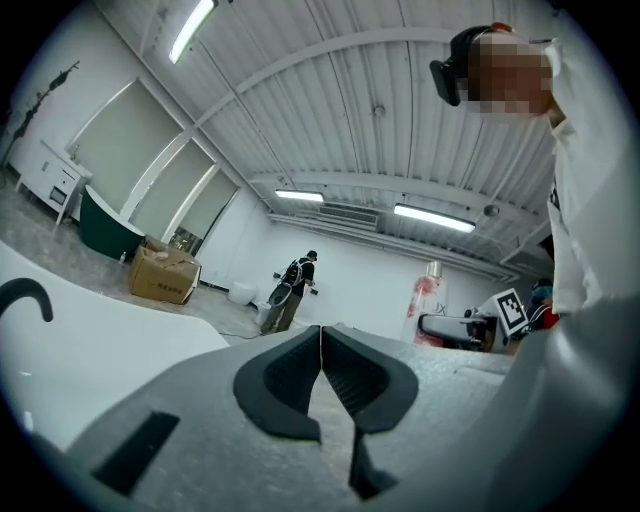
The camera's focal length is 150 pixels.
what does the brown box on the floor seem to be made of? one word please cardboard
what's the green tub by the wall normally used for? taking a bath
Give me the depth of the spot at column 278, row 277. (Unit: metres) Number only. 3.81
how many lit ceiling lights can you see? there are three lit ceiling lights.
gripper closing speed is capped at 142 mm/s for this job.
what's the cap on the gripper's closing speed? 142 mm/s
